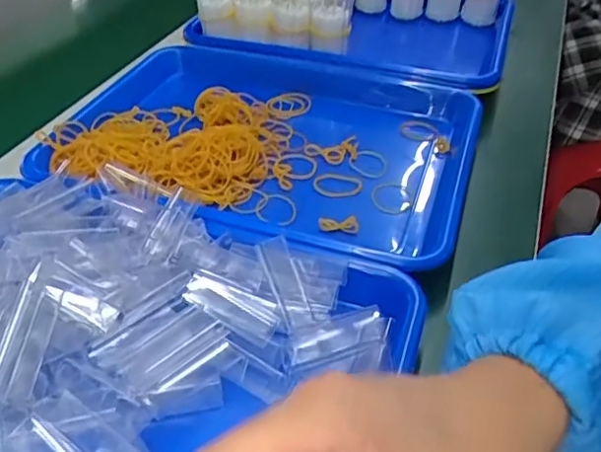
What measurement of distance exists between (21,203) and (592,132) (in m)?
0.975

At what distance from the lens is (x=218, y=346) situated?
0.324 metres

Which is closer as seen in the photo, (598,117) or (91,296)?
(91,296)

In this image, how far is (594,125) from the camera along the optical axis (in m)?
1.041

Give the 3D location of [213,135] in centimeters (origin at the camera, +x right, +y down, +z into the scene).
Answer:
(-6.9, -7.2, 47.2)

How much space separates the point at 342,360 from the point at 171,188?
0.624ft

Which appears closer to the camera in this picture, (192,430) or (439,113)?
(192,430)

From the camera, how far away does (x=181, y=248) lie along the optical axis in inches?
14.21

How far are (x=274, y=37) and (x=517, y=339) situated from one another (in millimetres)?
440

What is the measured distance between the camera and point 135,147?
1.563 feet

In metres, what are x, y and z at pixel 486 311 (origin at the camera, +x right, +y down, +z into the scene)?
(0.075, 0.034, 0.240)

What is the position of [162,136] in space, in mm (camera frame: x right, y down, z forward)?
(-119, -77, 511)

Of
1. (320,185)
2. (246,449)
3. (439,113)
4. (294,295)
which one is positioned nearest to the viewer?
(246,449)

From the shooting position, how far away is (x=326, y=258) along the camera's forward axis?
37.4cm

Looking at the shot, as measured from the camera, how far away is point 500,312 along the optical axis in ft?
0.773

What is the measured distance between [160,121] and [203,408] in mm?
296

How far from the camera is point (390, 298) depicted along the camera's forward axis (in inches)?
13.87

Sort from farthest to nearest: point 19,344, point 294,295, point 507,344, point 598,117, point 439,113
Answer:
point 598,117 → point 439,113 → point 294,295 → point 19,344 → point 507,344

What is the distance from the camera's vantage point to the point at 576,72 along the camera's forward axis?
39.58 inches

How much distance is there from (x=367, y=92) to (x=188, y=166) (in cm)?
20.2

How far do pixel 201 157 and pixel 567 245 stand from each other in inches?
10.79

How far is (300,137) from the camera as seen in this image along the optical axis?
1.700 feet

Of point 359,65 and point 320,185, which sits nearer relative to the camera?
point 320,185
